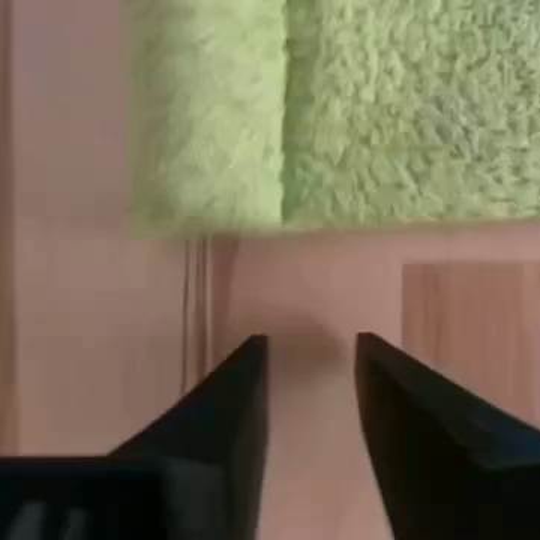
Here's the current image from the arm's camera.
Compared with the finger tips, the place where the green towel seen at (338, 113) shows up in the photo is higher.
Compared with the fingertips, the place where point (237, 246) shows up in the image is higher.
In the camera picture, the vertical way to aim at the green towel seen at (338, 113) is up.
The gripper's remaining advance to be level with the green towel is 2 cm.
